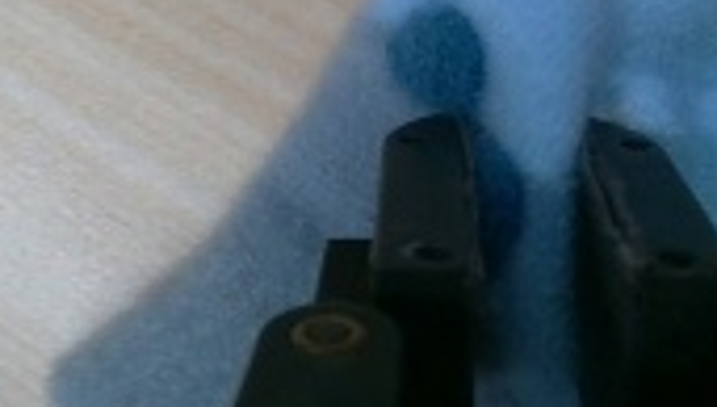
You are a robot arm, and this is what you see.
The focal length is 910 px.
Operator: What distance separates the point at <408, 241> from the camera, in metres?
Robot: 0.076 m
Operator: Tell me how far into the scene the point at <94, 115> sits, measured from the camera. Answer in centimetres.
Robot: 12.2 cm
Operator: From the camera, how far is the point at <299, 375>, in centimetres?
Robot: 6.5 cm
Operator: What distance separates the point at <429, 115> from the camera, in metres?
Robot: 0.094 m
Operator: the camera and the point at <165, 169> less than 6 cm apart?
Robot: No
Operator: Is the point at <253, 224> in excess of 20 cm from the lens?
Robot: No
